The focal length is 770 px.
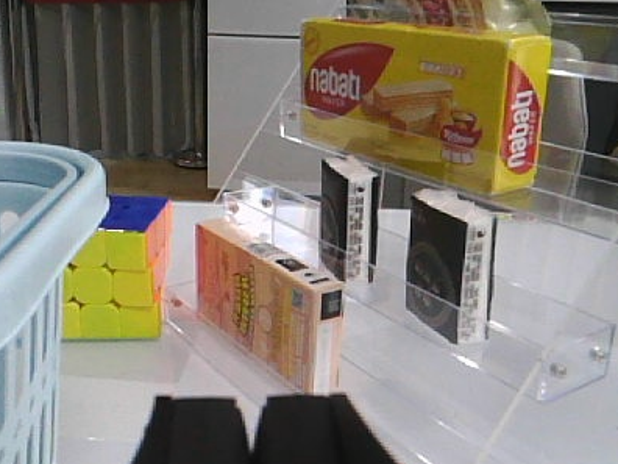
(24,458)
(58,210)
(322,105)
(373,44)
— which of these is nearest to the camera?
(58,210)

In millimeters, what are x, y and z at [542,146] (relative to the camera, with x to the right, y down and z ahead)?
(139, -51, 481)

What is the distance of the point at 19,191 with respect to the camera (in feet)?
1.22

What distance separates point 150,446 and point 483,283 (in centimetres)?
34.6

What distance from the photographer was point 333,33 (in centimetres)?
55.5

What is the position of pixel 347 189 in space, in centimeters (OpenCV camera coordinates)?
(2.4, -2.6, 48.7)

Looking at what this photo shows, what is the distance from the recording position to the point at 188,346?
1.877 ft

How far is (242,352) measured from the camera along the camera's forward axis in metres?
0.55

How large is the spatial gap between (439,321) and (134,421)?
20.0 centimetres

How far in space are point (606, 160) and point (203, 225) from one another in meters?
0.28

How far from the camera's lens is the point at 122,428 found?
0.47 metres

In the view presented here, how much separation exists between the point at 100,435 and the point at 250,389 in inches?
4.17

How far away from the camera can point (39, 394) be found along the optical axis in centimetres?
33.5

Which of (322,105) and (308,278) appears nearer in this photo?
(308,278)

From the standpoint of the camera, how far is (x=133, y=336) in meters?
0.57

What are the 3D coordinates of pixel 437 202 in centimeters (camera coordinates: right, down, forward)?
(7.0, -1.6, 43.3)

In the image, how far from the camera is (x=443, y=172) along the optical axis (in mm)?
496

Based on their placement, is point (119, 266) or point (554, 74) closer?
point (554, 74)

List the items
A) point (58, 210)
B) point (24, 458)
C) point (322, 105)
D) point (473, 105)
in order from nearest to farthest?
point (58, 210) → point (24, 458) → point (473, 105) → point (322, 105)

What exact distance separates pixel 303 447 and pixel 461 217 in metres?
0.32

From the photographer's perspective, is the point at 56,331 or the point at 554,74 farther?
the point at 554,74

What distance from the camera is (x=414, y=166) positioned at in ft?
1.69

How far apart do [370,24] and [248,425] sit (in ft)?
0.91
